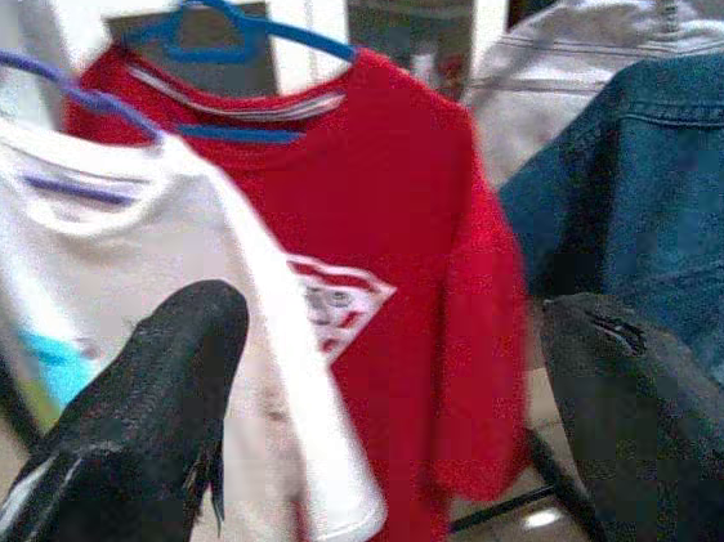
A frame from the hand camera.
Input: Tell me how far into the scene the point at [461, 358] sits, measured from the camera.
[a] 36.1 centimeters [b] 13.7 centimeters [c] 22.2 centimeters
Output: a
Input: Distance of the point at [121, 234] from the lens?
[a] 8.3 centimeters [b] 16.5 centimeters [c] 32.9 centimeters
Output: c
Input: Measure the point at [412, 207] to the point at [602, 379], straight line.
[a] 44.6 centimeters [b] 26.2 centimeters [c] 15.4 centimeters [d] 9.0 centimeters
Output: b
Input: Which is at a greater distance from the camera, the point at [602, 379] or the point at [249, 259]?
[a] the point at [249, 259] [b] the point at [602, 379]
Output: a
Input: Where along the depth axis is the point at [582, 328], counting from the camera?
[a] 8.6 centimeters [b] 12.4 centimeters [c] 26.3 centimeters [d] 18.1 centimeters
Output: a
